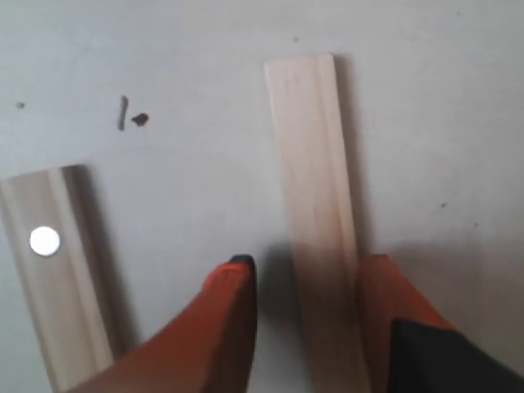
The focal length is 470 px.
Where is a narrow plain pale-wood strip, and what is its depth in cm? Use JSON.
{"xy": [309, 175], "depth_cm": 12.5}
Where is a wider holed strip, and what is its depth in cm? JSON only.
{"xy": [54, 271], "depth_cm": 12.3}
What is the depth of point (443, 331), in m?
0.082
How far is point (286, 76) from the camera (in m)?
0.122
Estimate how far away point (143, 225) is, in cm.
12.4
